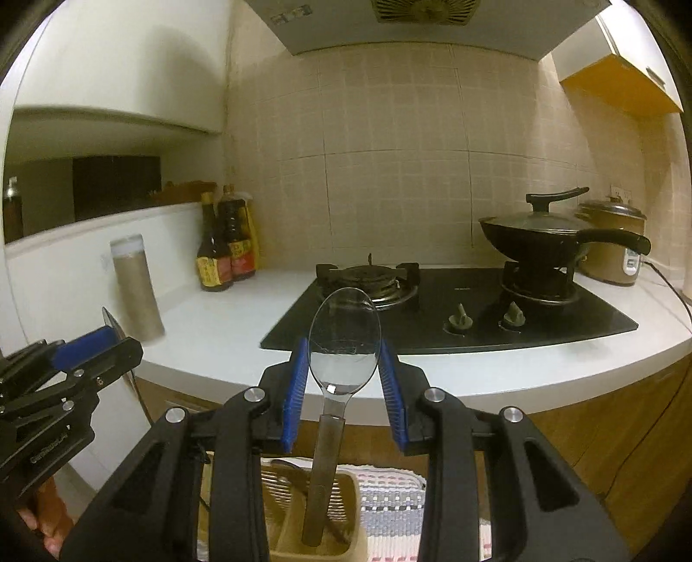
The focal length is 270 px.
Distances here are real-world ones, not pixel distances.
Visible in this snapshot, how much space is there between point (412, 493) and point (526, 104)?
3.406 feet

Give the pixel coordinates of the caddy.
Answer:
(346, 519)

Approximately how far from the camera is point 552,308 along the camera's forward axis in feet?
1.325

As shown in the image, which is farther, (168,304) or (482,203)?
(482,203)

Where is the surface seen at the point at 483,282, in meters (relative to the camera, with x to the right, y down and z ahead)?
(0.334, 0.007, 0.580)

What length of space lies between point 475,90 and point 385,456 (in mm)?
964

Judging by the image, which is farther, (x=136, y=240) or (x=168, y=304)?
(x=168, y=304)

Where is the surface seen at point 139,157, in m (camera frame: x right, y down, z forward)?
(-0.777, -0.462, 0.696)

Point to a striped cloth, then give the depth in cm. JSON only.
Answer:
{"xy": [385, 502], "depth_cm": 22.0}

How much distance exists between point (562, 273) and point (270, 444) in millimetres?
625

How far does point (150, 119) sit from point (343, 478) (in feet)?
2.601

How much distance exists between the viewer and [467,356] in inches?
12.75

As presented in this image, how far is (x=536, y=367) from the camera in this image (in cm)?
26.8

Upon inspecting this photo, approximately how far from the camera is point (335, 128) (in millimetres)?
717

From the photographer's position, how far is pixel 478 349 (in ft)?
1.079

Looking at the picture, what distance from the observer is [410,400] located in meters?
0.079

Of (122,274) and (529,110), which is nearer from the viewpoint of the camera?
(122,274)

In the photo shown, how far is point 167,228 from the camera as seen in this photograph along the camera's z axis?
556 mm

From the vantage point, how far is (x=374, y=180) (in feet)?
2.463
